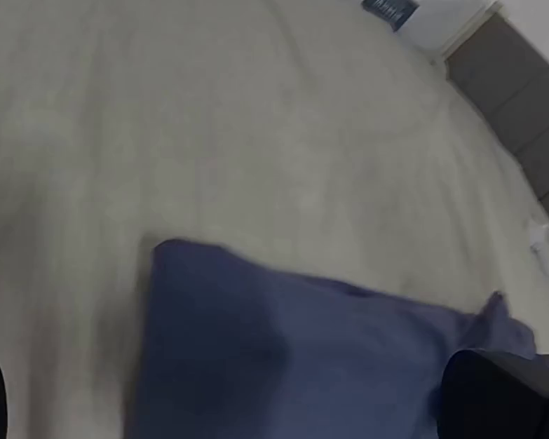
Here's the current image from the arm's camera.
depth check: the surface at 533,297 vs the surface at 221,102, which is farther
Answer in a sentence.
Of the surface at 533,297 and the surface at 221,102, the more distant from the viewpoint is the surface at 533,297.
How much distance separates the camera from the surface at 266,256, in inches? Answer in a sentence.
The camera sees the surface at 266,256 at a depth of 9.8 inches.
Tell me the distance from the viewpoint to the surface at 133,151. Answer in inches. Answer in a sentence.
The estimated depth of the surface at 133,151 from the camera is 8.5 inches.
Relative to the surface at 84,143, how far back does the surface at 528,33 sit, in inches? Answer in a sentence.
Relative to the surface at 84,143, the surface at 528,33 is further back by 43.9 inches.
